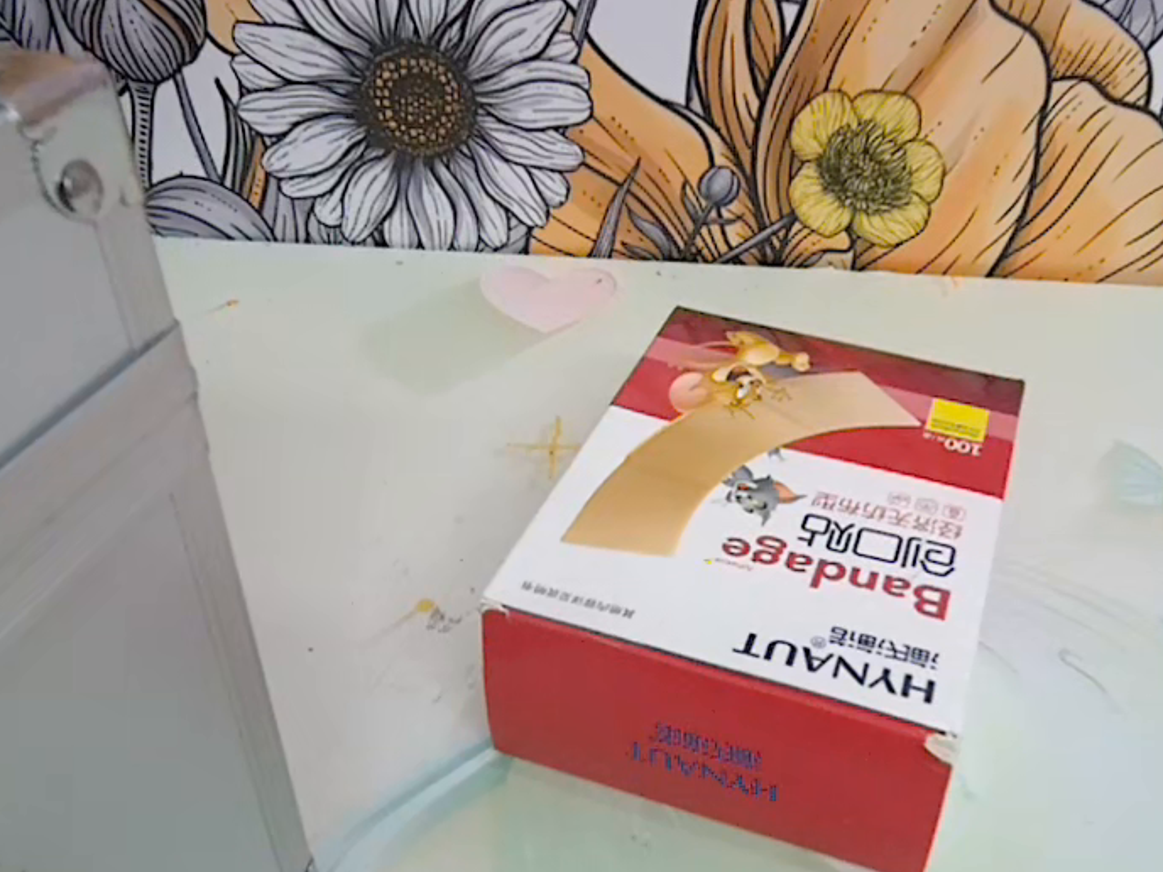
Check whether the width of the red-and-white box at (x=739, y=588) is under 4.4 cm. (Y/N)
N.
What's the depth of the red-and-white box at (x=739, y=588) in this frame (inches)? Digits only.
9.6
